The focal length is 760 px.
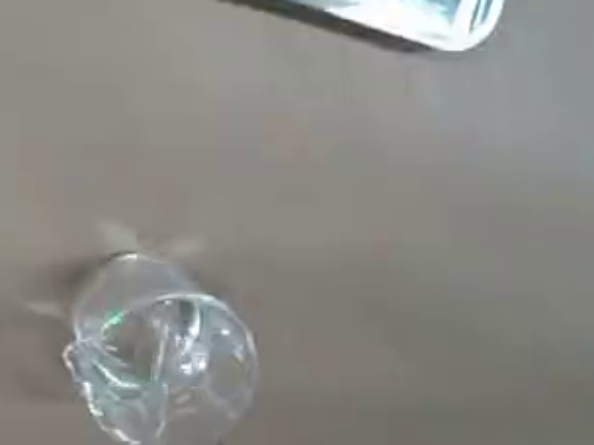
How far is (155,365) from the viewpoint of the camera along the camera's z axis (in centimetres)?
26.9

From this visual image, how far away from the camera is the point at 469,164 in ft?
1.169

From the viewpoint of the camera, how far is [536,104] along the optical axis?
363 millimetres

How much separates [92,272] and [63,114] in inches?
2.53

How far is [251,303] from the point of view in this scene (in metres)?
0.329

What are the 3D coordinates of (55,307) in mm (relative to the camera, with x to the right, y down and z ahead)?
(-99, 35, 298)

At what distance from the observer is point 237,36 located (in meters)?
0.307

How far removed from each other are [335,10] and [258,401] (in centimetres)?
16.9

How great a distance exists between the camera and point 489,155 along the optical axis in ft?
1.178

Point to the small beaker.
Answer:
[165,358]

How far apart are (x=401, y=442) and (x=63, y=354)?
17.0 centimetres

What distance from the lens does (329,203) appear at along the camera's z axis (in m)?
0.334

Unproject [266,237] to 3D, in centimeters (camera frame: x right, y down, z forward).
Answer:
(-1.4, 0.7, 32.7)

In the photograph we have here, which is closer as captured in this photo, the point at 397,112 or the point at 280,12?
the point at 280,12

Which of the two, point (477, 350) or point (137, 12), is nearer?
point (137, 12)

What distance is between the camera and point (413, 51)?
33.6cm

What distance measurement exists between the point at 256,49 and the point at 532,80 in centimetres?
13.0
